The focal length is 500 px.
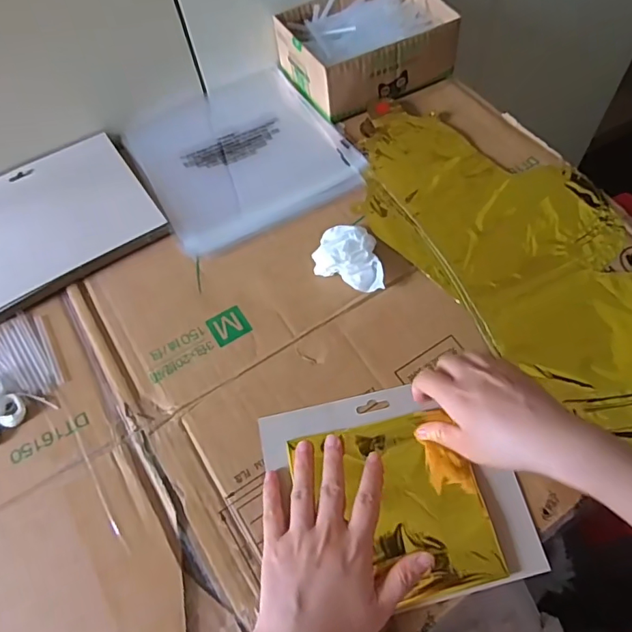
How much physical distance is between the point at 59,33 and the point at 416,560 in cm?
65.4

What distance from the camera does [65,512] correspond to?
405 millimetres

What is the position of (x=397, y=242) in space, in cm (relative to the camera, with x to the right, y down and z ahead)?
(8.5, -7.3, 50.2)

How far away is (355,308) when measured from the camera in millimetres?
468

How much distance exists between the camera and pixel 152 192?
0.554m

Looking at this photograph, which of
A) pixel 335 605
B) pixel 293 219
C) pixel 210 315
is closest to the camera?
pixel 335 605

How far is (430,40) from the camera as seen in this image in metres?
0.574

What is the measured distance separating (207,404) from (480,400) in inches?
8.99

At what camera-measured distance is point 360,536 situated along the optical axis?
352mm

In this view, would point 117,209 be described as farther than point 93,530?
Yes

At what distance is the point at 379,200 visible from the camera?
0.537m

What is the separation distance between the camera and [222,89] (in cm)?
69.5

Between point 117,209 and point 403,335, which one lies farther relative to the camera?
point 117,209

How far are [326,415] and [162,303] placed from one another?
195mm

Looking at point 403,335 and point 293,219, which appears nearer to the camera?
point 403,335

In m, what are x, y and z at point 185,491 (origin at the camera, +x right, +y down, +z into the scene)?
(-0.100, 0.141, 0.405)

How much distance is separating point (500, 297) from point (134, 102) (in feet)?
1.668

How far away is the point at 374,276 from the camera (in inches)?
18.65

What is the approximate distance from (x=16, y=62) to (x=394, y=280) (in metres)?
0.483

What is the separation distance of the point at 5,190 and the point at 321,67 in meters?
0.364

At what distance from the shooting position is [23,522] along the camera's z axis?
40.6cm

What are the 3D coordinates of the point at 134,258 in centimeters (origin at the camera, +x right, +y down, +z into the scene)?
(-17.7, -5.6, 52.2)

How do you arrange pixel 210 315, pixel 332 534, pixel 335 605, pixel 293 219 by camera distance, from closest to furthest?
pixel 335 605, pixel 332 534, pixel 210 315, pixel 293 219
